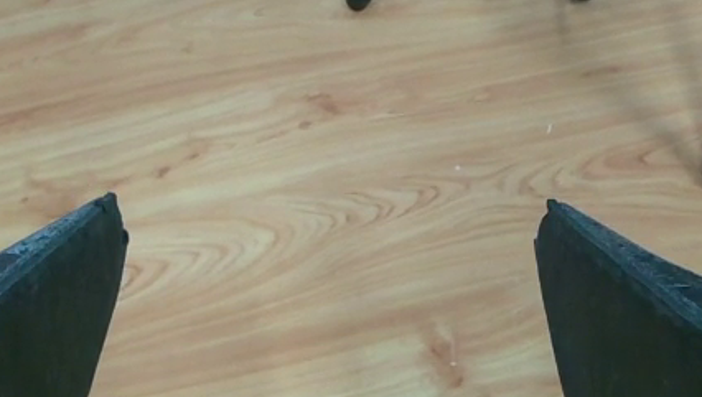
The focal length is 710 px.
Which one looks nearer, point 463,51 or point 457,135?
point 457,135

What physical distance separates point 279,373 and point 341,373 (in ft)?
0.112

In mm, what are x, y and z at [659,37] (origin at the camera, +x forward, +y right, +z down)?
(475, 208, -109)

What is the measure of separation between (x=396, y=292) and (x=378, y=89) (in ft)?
0.463

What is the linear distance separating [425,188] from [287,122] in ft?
0.336

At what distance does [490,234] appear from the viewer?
0.422 m

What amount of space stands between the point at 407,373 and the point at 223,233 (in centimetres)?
13.7

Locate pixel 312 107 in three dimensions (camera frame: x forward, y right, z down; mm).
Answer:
(472, -26, -61)

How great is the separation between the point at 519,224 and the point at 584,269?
0.305 m

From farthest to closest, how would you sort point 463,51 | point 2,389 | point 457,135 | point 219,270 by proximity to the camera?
point 463,51 > point 457,135 > point 219,270 > point 2,389

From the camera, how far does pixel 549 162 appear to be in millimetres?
440

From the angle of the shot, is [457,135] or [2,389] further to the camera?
[457,135]

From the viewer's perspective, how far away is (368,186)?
442 mm

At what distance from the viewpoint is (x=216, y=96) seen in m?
0.483

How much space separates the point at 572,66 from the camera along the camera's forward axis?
470mm

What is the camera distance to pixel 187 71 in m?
0.495

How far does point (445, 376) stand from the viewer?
1.273 feet

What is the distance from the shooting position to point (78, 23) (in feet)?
1.722

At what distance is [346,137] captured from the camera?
459 mm

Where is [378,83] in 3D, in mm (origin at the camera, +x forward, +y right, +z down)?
(477, 18, -78)

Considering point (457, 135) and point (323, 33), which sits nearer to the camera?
point (457, 135)

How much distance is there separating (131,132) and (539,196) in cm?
26.8

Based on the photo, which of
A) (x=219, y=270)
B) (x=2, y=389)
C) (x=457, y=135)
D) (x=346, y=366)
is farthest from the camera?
(x=457, y=135)
